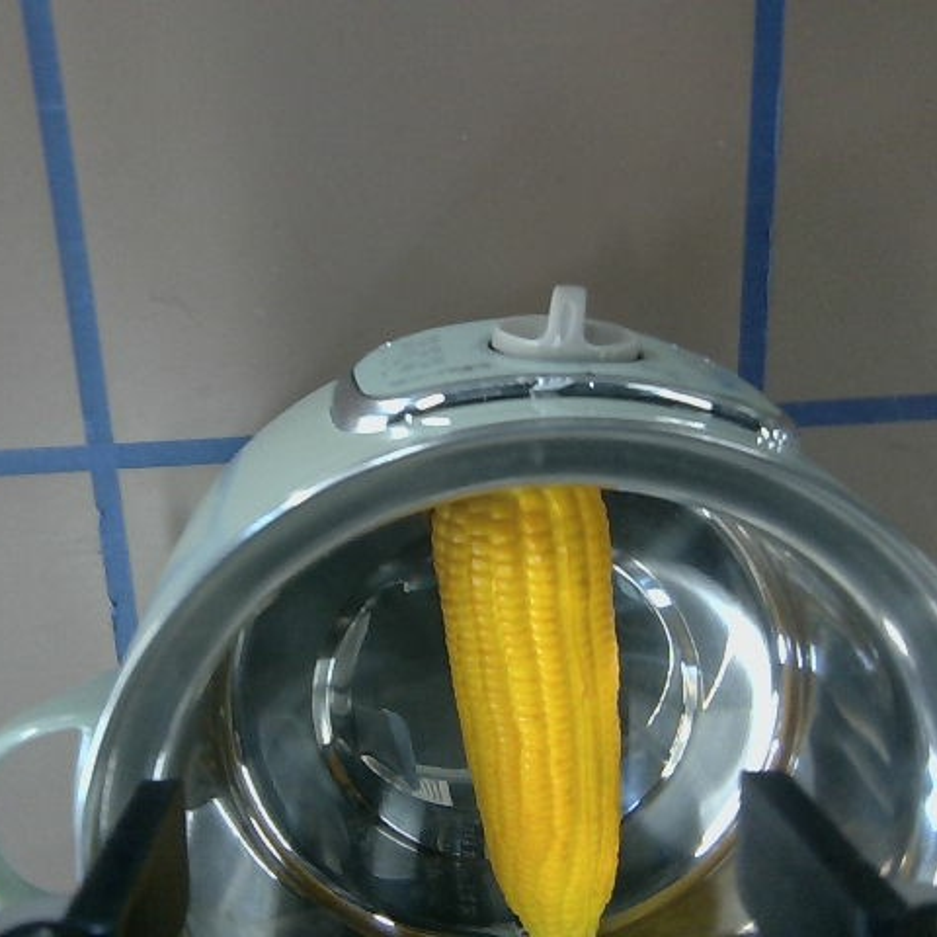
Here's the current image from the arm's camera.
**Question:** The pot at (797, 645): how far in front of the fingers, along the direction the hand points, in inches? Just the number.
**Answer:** 4.0

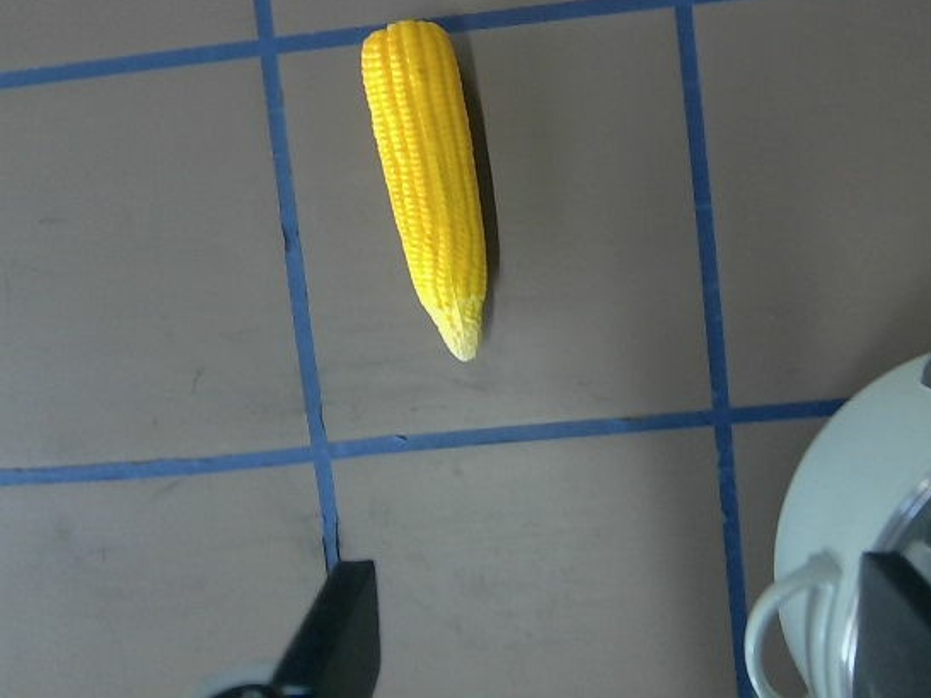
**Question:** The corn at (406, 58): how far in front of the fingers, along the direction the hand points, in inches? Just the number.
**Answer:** 10.5

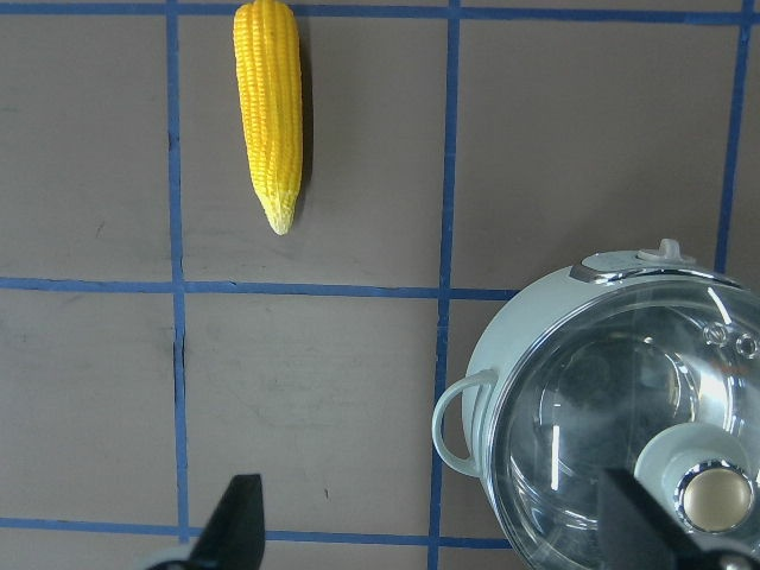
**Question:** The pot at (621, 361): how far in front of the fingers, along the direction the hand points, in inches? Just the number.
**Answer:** 10.8

